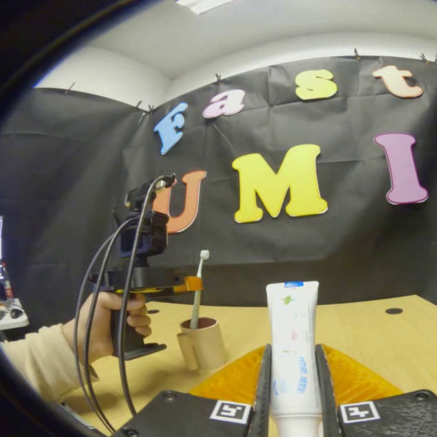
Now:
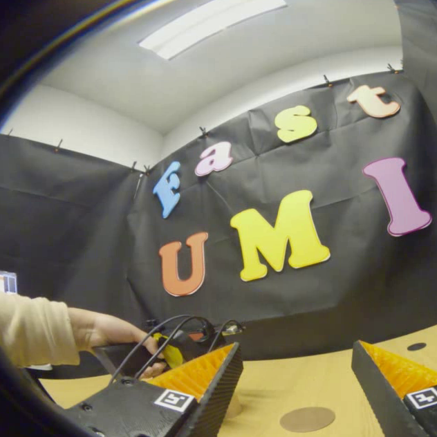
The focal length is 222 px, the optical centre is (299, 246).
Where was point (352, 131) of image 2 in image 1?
[370, 102]
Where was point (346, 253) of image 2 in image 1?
[343, 210]
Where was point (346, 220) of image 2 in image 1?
[348, 180]
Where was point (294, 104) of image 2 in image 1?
[318, 67]
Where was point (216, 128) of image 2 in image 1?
[232, 76]
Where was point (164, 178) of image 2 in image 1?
[169, 117]
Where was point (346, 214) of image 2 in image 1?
[349, 174]
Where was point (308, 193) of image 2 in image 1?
[316, 148]
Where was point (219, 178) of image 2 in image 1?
[227, 122]
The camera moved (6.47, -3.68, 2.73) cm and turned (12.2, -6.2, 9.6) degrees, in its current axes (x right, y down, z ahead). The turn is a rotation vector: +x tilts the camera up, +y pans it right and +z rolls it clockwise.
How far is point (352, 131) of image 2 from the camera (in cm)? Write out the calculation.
In image 1: (370, 102)
Lens distortion: too large to triangulate
Depth by eye ≈ 82.3 cm
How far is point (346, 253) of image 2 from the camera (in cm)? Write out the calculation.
In image 1: (343, 210)
Lens distortion: too large to triangulate
Depth by eye ≈ 71.3 cm
